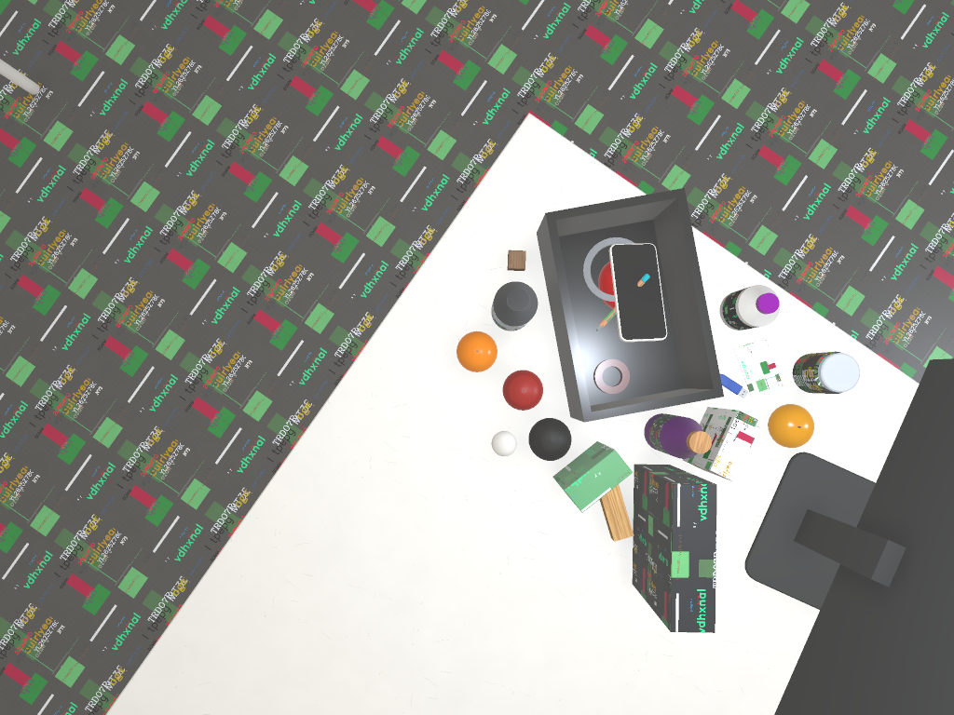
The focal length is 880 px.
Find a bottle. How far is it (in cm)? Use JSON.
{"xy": [513, 305], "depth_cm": 120.9}
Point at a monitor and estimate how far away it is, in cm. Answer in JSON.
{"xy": [878, 581], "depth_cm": 112.7}
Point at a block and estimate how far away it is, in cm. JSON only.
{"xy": [516, 260], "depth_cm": 138.9}
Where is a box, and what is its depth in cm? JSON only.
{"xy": [675, 546], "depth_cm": 113.7}
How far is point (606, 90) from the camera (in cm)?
215.3
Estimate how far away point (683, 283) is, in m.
1.301
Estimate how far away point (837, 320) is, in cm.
214.3
